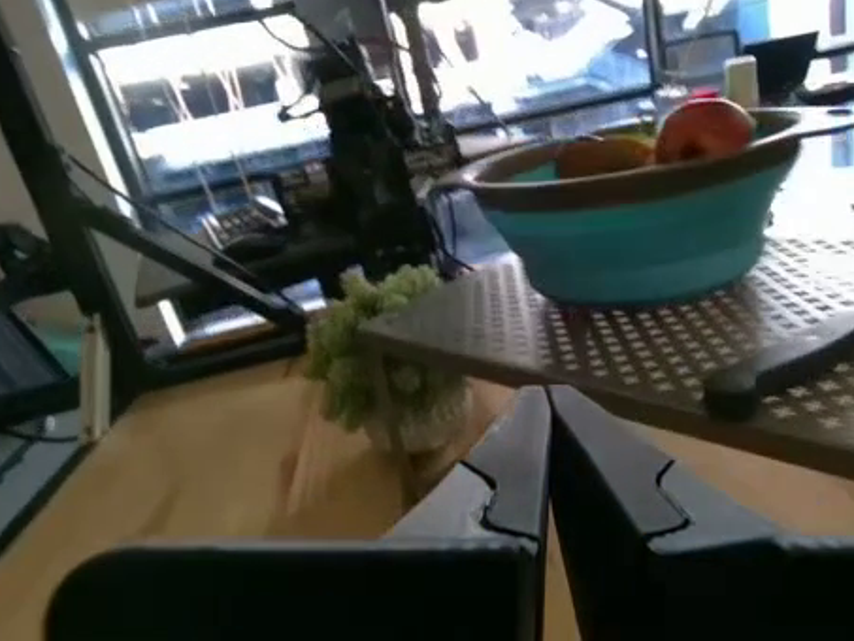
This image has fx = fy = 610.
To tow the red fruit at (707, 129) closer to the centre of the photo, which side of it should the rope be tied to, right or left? Left
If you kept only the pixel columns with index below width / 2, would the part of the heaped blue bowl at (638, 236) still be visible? No
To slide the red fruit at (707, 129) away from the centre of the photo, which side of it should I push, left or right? Left
